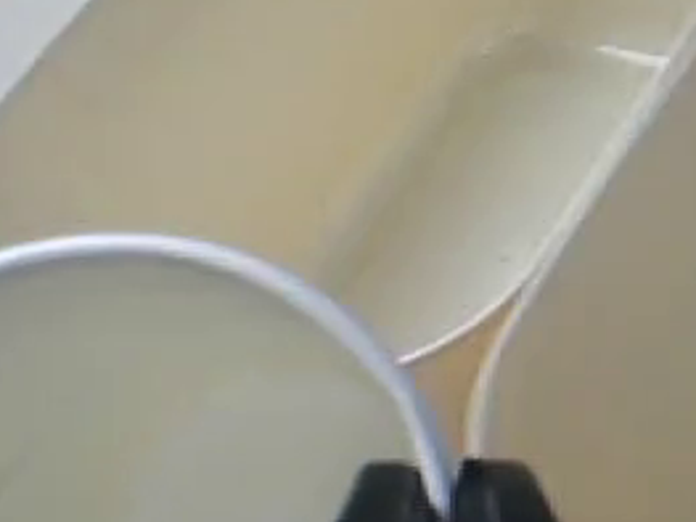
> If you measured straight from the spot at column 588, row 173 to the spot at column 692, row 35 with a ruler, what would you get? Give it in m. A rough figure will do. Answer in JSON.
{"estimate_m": 0.17}
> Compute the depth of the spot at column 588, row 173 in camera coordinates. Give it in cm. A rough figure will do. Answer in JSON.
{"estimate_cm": 47}
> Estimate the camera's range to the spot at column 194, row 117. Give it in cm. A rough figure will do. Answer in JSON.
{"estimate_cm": 43}
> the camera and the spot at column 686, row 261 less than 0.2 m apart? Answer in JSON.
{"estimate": false}
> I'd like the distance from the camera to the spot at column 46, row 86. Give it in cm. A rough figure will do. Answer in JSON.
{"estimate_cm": 38}
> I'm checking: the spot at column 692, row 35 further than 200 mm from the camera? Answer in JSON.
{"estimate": true}
